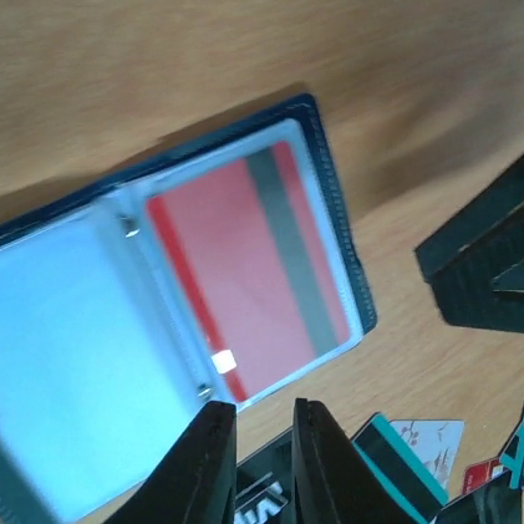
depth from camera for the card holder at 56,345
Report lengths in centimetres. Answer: 14.6 centimetres.
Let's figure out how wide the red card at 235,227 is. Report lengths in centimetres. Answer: 5.3 centimetres.
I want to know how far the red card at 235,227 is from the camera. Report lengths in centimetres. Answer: 16.6 centimetres.
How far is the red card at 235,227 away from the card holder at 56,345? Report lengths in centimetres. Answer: 6.7 centimetres.
